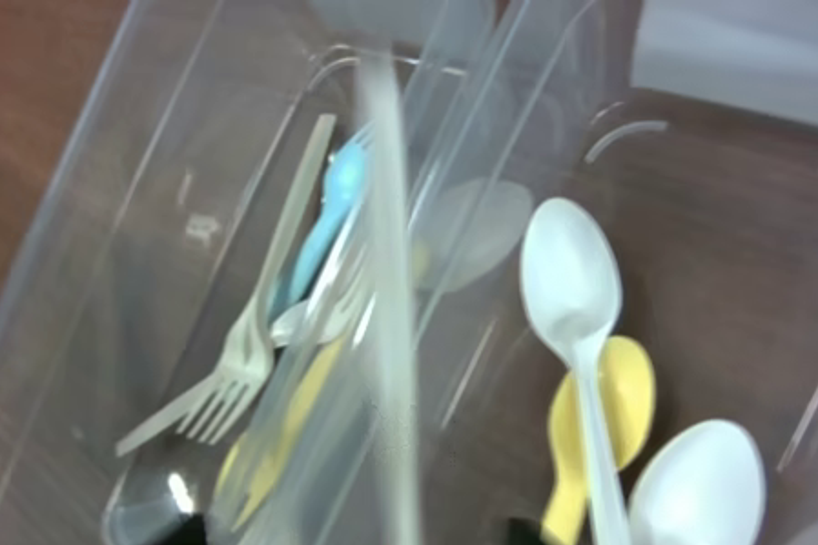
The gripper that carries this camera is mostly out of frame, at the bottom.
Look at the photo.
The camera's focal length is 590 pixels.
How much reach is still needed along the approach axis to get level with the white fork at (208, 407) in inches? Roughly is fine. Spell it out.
seven inches
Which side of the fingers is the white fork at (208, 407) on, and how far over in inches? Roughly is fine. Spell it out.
left: three inches
